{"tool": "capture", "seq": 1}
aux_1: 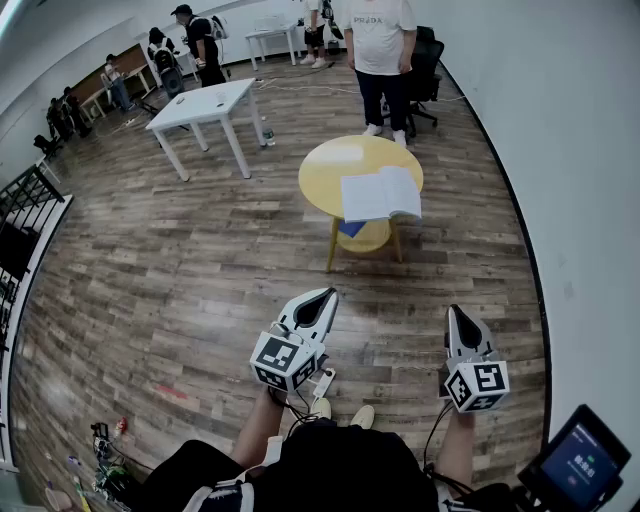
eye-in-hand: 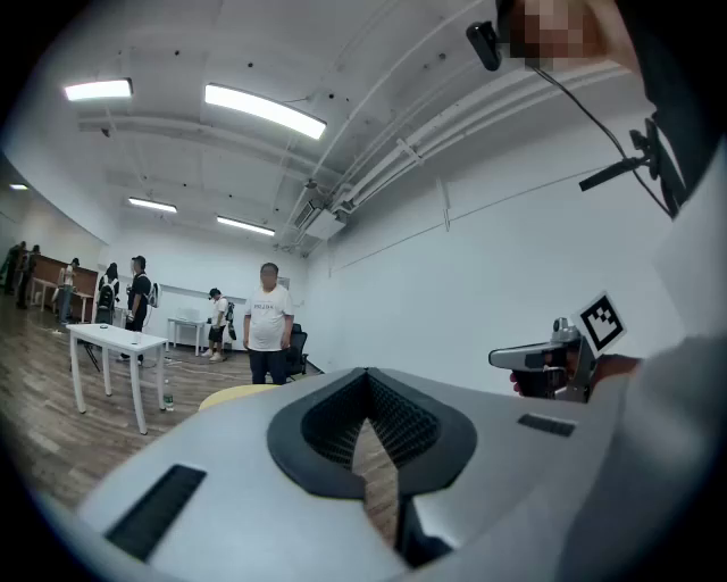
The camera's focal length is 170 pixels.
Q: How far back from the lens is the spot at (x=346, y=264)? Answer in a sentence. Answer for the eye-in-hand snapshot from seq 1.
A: The depth at the spot at (x=346, y=264) is 309 cm.
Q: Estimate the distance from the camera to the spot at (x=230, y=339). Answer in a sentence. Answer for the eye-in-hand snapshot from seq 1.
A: The z-distance from the camera to the spot at (x=230, y=339) is 358 cm.
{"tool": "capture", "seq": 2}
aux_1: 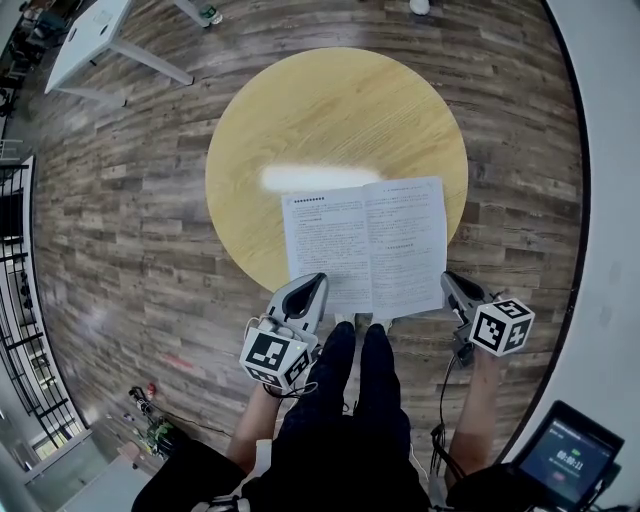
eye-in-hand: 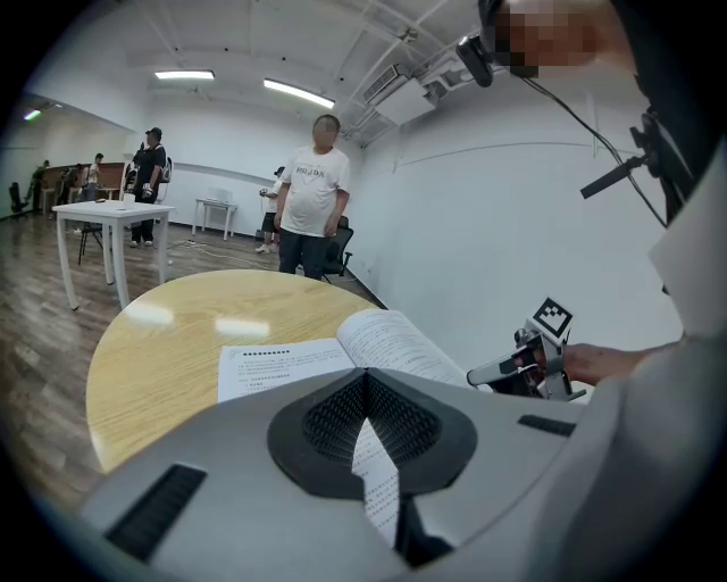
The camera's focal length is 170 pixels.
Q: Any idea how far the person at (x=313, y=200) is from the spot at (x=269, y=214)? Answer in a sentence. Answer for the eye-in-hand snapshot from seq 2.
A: A straight line from the person at (x=313, y=200) to the spot at (x=269, y=214) would be 209 cm long.
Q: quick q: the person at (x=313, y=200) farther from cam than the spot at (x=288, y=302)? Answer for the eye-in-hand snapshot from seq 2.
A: yes
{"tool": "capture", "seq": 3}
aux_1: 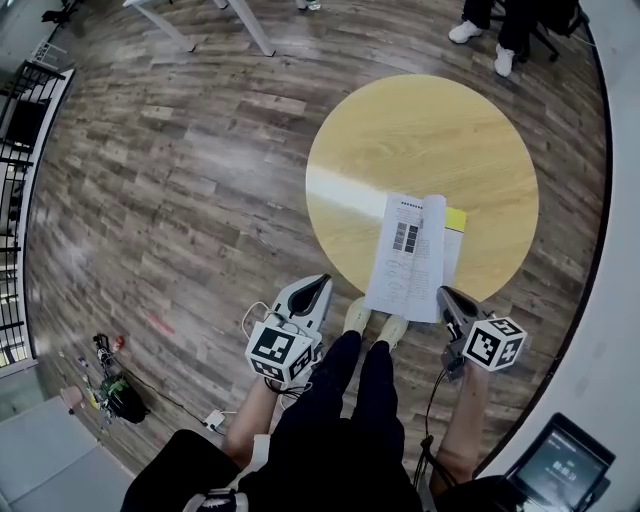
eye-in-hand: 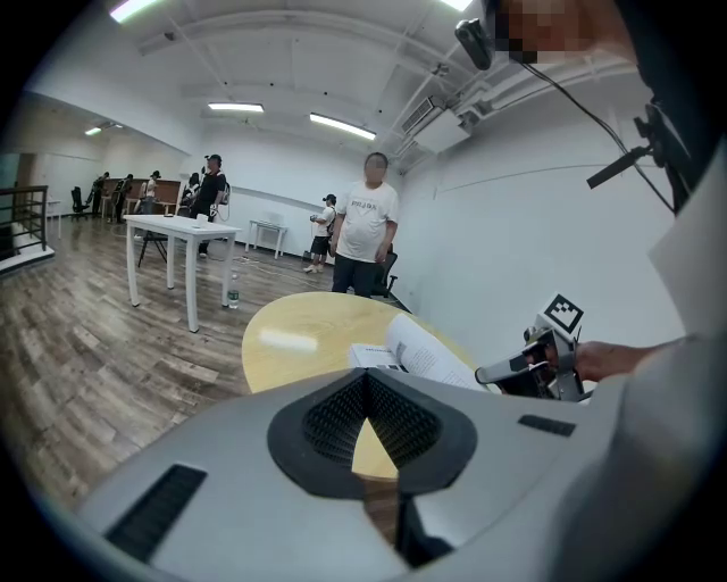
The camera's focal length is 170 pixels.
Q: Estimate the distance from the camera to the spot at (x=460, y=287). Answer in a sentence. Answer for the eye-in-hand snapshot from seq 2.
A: Along the camera's viewing axis, the spot at (x=460, y=287) is 141 cm out.
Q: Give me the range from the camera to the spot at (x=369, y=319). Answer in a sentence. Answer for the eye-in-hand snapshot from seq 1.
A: Measured from the camera, the spot at (x=369, y=319) is 233 cm away.
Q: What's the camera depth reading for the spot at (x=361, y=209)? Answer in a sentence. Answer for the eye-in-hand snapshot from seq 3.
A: Seen from the camera, the spot at (x=361, y=209) lies at a depth of 138 cm.
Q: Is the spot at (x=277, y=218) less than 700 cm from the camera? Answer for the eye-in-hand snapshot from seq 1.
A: yes
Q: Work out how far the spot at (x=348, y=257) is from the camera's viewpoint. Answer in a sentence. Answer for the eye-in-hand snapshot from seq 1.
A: The depth of the spot at (x=348, y=257) is 309 cm.
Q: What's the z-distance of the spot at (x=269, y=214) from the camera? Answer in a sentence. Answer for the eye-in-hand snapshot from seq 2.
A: The distance between the lens and the spot at (x=269, y=214) is 265 cm.
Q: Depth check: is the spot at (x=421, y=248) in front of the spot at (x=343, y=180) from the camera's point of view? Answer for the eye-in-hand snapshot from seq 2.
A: no
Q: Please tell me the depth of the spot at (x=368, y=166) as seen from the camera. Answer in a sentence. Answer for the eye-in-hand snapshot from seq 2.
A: The distance between the lens and the spot at (x=368, y=166) is 340 cm.
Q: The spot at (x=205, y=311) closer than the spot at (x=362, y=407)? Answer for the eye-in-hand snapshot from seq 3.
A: no
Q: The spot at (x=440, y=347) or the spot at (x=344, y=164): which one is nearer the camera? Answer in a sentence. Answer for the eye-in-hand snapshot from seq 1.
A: From the camera's viewpoint, the closer of the spot at (x=440, y=347) and the spot at (x=344, y=164) is the spot at (x=440, y=347).
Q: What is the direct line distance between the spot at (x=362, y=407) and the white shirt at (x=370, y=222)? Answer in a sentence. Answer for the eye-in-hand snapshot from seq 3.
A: Taking depth into account, the spot at (x=362, y=407) and the white shirt at (x=370, y=222) are 143 cm apart.
